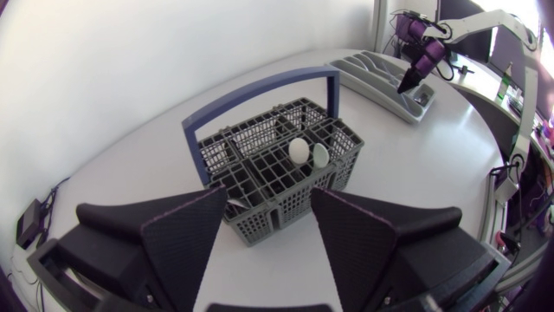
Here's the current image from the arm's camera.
Input: Does point column 192, row 190 sit beyond the 860 millimetres mark from the camera? Answer yes or no.
Output: no
Input: Which one's further back, point column 373, row 167 or the basket at column 286, row 208?
Output: point column 373, row 167
Input: dist point column 393, row 23 to the basket at column 286, row 208? Don't use digits.
Output: one thousand six hundred twenty-six millimetres
Input: Depth estimate for point column 393, row 23, please. Don't use digits.
Output: one thousand one hundred millimetres
Input: Which one is more distant from the lens: point column 365, row 34 or point column 331, row 137?
Output: point column 365, row 34
Input: Along the viewing direction, how far away is point column 101, row 129? Don't use digits.
Output: four hundred sixty-one millimetres
